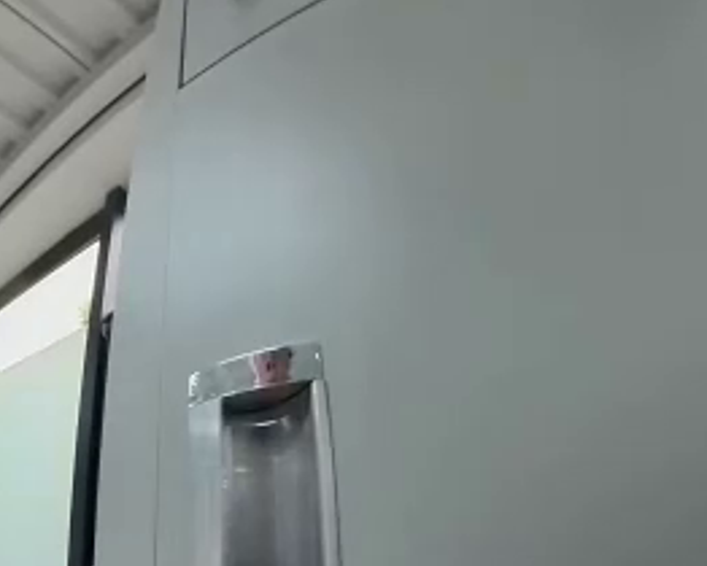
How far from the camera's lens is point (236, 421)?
10.8cm

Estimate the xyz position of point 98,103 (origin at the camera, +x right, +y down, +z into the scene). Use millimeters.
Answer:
(-905, -761, 1383)

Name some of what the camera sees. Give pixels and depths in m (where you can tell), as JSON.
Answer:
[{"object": "locker door", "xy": [621, 389]}, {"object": "recessed handle", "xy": [257, 470], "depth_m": 0.101}]

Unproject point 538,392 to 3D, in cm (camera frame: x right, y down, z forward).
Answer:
(3.9, 2.0, 8.5)

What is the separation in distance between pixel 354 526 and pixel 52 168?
189.8cm

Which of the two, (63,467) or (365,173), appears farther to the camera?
(63,467)

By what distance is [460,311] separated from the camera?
0.382 ft

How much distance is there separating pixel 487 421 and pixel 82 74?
197.2 cm

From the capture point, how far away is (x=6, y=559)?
938mm

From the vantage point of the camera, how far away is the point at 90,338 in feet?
3.852

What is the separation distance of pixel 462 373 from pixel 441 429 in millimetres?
16

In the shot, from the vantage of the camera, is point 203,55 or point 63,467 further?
point 63,467

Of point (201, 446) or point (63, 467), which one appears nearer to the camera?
point (201, 446)

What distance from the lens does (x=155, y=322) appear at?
13.3 centimetres

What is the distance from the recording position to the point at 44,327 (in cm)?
155.5

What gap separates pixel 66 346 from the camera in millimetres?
1377

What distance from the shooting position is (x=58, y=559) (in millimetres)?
883

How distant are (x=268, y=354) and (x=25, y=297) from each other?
7.859 feet
